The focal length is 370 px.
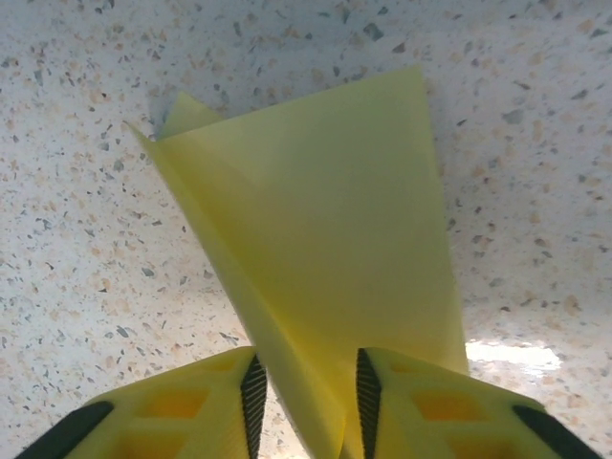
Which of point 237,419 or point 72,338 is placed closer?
point 237,419

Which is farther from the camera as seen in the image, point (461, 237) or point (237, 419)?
point (461, 237)

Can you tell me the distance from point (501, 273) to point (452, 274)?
0.041ft

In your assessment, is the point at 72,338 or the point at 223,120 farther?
the point at 72,338

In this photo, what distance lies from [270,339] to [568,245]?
0.087 meters

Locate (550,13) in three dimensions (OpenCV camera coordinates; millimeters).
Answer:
(56, -49, 84)

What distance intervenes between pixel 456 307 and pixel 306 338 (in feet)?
0.148

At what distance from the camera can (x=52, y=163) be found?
0.120 metres

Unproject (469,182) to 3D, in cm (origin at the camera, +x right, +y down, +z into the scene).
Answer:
(4.2, -1.2, 9.6)

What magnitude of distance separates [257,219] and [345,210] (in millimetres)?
26

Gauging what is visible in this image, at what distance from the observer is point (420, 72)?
92 mm

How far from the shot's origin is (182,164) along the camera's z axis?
0.110 meters

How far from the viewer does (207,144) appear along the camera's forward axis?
107 millimetres

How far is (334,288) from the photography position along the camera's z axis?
10.9 centimetres

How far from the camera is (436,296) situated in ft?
0.341

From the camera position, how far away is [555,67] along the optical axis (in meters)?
0.086

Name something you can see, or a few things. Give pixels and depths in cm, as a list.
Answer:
- plane [325,229]: 10.5 cm

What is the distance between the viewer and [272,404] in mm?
125
